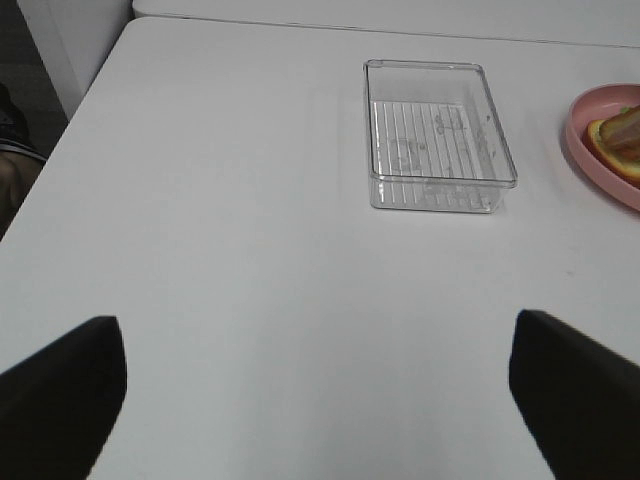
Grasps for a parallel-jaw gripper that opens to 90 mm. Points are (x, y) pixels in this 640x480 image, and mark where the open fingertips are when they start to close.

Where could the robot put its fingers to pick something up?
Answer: [[461, 138], [509, 137]]

